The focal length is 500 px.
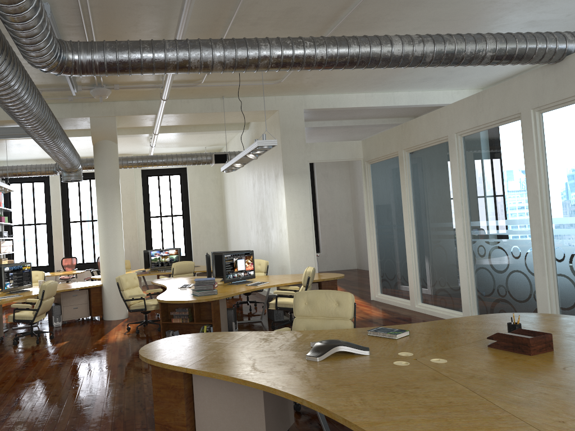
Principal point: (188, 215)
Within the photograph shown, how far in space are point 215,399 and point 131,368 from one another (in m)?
2.83

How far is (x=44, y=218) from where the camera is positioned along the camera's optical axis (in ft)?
74.0

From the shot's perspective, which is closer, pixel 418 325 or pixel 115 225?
pixel 418 325

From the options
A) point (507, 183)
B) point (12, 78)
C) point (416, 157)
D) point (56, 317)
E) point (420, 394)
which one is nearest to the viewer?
point (420, 394)

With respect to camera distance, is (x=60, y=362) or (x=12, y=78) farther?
(x=60, y=362)

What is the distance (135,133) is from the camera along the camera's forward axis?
12.8m

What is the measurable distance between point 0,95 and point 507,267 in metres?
6.91

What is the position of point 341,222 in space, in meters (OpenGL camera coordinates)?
(5.48, -0.25, -17.77)

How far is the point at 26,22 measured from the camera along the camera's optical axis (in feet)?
12.5

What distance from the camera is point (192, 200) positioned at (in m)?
17.2

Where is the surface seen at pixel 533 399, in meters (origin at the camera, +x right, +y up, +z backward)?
(1.74, -0.93, -2.51)

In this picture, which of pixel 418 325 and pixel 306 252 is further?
pixel 306 252

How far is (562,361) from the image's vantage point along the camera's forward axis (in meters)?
3.11

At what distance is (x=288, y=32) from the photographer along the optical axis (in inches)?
279

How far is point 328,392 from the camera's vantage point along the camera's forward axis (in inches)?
111

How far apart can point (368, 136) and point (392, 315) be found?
8991 mm

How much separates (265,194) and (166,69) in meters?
7.08

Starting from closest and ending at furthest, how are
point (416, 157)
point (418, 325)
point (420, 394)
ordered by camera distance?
point (420, 394)
point (418, 325)
point (416, 157)

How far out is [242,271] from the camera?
28.9ft

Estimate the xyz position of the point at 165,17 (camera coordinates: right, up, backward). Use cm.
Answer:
(-28, 252, -633)

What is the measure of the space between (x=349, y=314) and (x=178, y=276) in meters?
6.27

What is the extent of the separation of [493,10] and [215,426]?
6652mm

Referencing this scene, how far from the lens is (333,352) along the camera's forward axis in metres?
3.54
